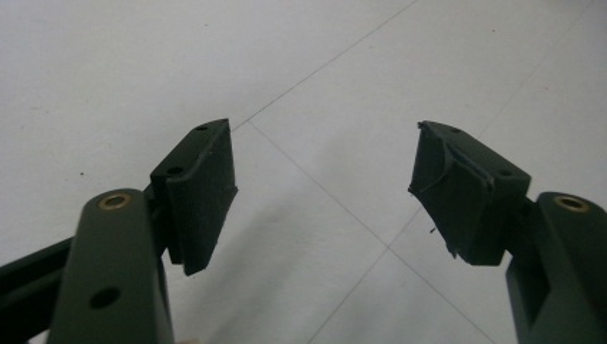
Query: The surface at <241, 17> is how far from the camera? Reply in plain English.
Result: Looking through the camera, the surface at <241, 17> is about 198 mm away.
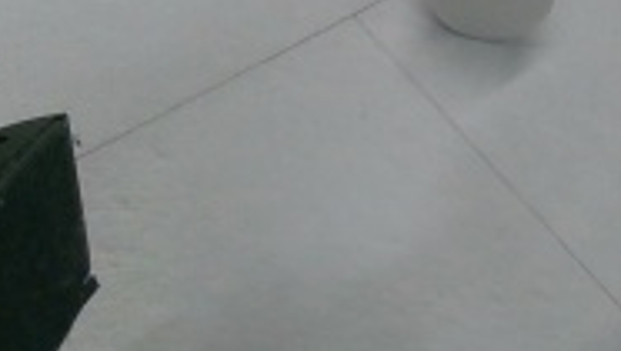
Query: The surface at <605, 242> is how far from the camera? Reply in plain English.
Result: Looking through the camera, the surface at <605, 242> is about 141 mm away.
